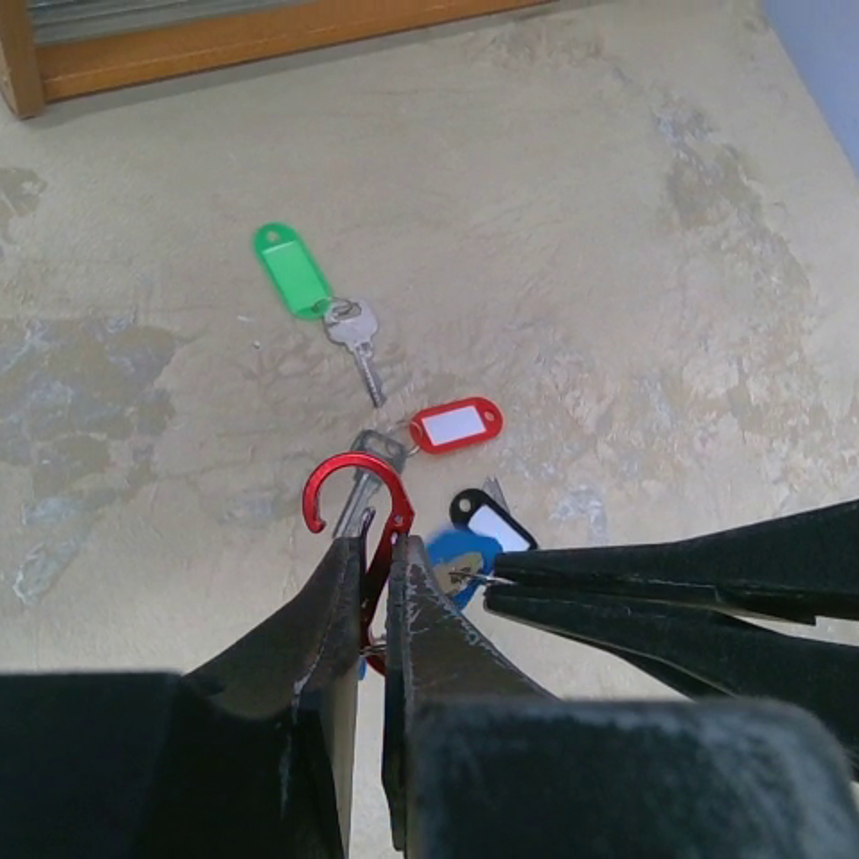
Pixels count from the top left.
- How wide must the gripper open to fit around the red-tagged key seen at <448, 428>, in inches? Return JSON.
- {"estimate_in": 0.8}
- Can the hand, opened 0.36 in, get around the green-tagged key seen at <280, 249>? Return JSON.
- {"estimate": false}
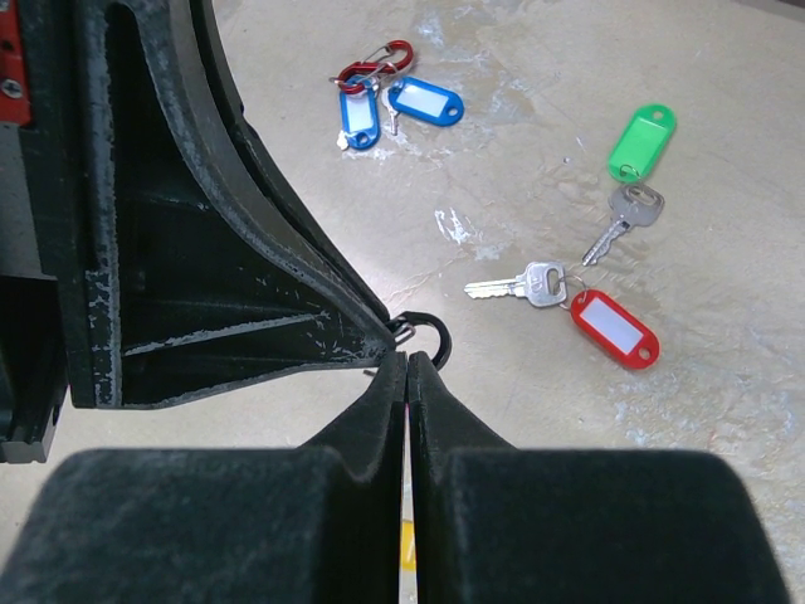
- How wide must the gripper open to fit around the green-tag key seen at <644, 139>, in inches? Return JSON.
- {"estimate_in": 0.9}
